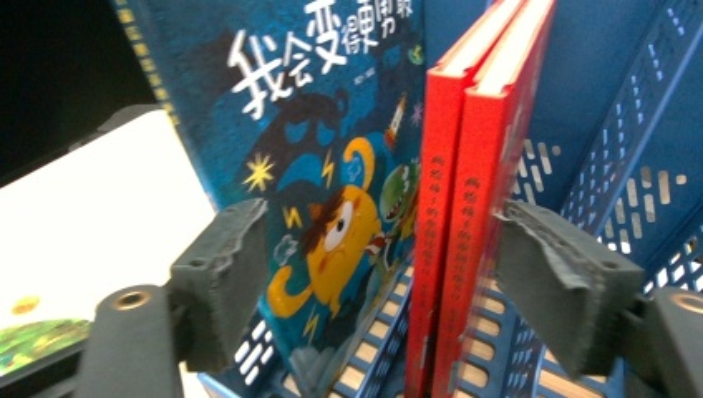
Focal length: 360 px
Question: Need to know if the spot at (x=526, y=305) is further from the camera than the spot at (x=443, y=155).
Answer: no

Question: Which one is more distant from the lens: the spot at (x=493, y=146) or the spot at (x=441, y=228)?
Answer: the spot at (x=441, y=228)

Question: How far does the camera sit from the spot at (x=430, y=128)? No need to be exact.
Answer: 12 centimeters

